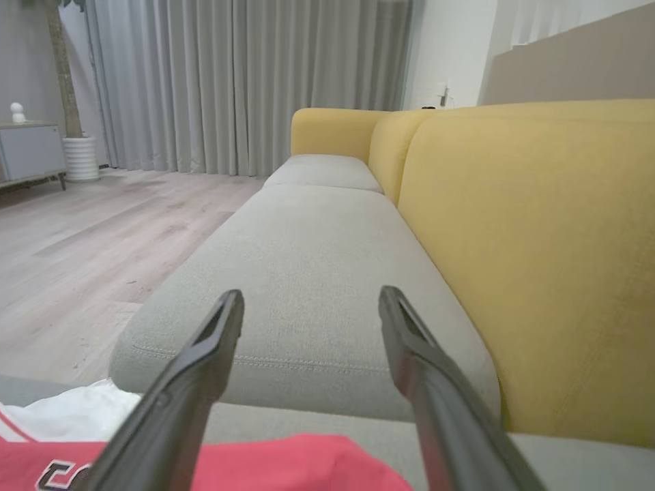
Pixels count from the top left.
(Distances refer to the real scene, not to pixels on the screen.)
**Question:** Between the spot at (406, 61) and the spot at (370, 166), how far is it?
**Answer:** 1.51 m

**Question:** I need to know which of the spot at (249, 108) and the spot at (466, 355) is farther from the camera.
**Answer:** The spot at (249, 108)

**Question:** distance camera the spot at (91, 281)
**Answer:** 1.22 m

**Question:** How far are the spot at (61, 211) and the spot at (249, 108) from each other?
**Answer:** 1.91 m

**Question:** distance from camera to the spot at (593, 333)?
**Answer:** 0.37 m

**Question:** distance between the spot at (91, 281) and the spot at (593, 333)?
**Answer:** 1.47 m

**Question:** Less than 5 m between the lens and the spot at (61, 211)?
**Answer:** Yes

